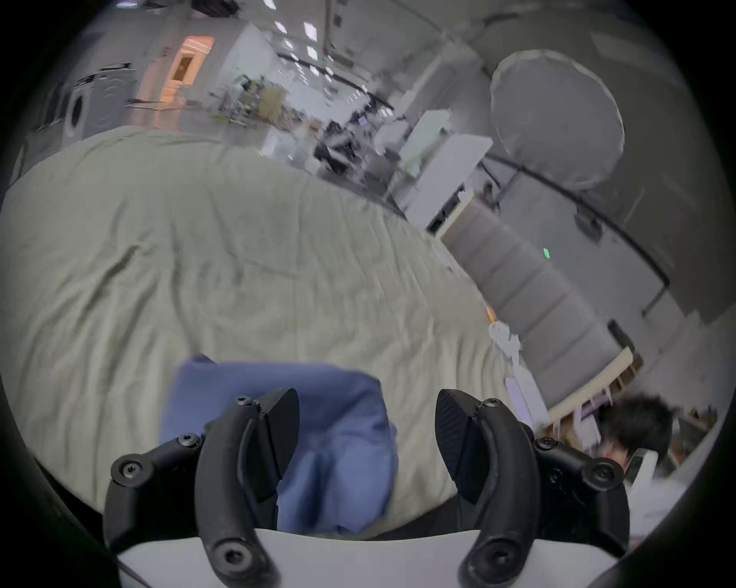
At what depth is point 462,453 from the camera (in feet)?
0.23

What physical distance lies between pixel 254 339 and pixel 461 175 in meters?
3.04

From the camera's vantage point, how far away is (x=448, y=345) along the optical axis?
1.656 ft

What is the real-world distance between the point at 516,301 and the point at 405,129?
582.1 cm

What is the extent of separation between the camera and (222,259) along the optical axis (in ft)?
0.97

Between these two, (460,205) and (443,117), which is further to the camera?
(443,117)

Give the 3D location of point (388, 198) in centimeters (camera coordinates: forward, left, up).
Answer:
(440.4, -42.6, 207.6)

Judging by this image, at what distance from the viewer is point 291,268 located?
387 mm

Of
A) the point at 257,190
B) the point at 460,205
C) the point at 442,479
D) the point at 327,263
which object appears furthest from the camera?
the point at 460,205

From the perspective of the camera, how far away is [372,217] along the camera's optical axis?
944 mm

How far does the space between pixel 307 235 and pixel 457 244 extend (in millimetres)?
929

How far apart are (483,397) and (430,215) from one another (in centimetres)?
284.6

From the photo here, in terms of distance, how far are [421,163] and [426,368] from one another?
421.1 cm

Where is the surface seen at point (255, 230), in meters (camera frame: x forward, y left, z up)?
(0.402, 0.234, 0.135)

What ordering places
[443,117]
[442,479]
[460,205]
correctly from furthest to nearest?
[443,117], [460,205], [442,479]

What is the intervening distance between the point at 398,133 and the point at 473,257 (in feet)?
17.75

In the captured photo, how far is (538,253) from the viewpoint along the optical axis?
748 mm

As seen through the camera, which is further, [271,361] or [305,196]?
[305,196]

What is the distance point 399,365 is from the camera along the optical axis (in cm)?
36.3

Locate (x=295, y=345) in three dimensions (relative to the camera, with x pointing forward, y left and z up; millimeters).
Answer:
(278, 97, -67)

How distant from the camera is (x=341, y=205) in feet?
2.77

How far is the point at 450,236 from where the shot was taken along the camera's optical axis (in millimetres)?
1210

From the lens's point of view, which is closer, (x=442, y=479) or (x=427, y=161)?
(x=442, y=479)
